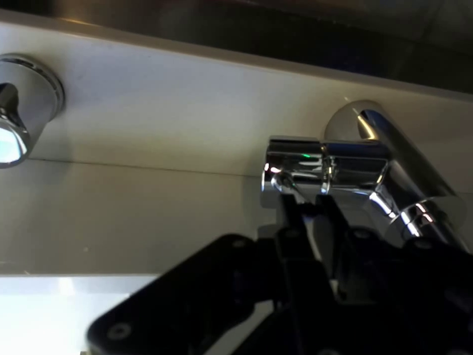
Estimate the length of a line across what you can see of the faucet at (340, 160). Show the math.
Real span ≈ 11.4 cm
Edge pixels: (270, 140), (455, 194)
Span in the image = √((455 − 270)² + (194 − 140)²) = 193 px
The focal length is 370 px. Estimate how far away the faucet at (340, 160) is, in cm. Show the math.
Depth = focal length × real span / span in the image = 370 × 11.4 / 193 = 21.9 cm
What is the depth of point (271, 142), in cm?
23.0
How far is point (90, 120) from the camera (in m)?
0.257
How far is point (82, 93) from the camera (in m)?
0.243
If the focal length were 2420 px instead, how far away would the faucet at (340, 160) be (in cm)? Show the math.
Depth = focal length × real span / span in the image = 2420 × 11.4 / 193 = 142.9 cm
